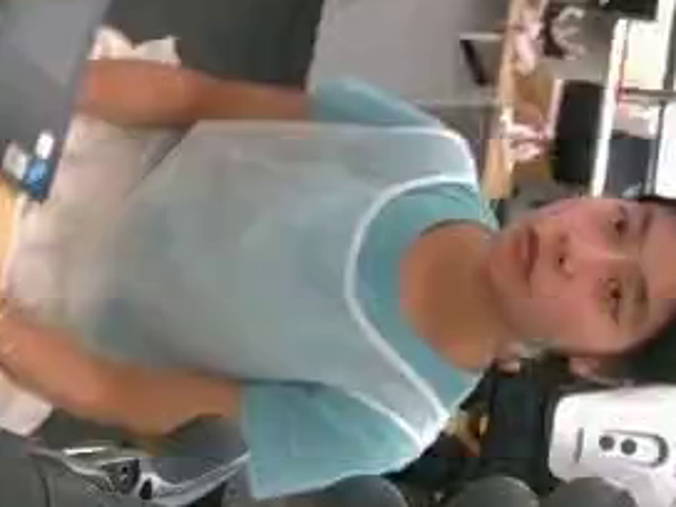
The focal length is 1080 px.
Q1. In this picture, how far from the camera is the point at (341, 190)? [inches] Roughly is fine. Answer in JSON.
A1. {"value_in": 40}

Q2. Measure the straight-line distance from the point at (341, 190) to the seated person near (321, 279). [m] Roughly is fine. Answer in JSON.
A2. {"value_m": 0.09}

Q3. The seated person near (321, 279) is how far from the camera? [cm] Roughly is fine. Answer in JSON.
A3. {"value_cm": 101}

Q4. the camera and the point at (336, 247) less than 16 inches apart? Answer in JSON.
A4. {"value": false}

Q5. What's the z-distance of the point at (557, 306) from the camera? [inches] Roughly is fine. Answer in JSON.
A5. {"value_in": 35}

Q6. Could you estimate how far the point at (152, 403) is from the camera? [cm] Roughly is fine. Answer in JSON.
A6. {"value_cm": 103}

